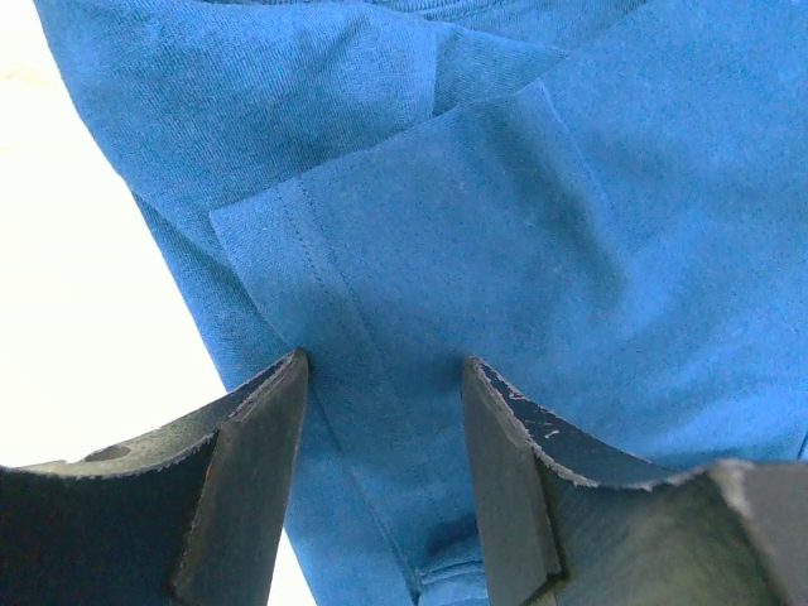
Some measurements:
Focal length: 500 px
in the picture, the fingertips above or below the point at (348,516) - above
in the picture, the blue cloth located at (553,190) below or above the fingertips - above
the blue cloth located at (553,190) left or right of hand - right
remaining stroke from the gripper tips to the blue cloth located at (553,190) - 3.9 cm
